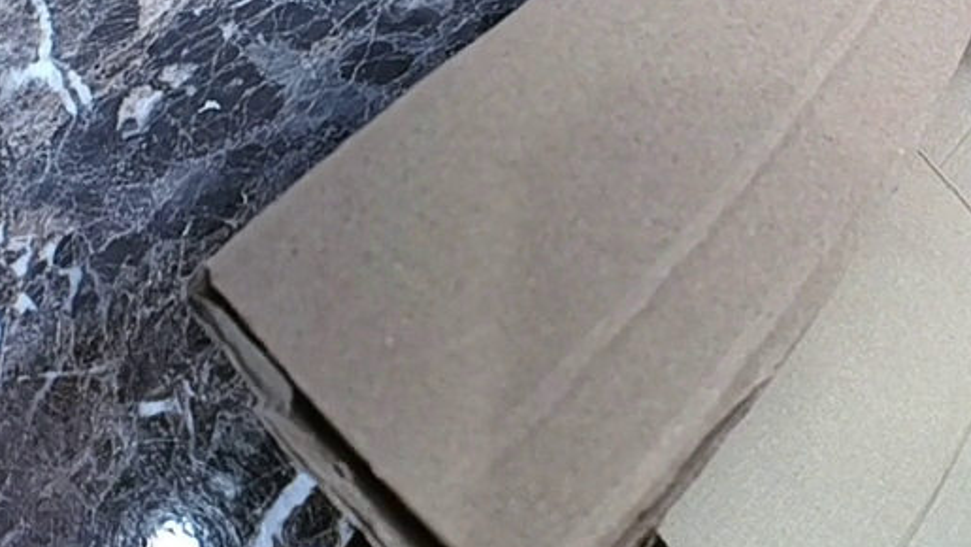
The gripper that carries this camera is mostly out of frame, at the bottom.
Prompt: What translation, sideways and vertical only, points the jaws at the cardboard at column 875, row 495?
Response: I'd say 0.099 metres to the right and 0.044 metres down.

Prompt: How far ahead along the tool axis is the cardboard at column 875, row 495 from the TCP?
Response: Roughly 0.028 metres.

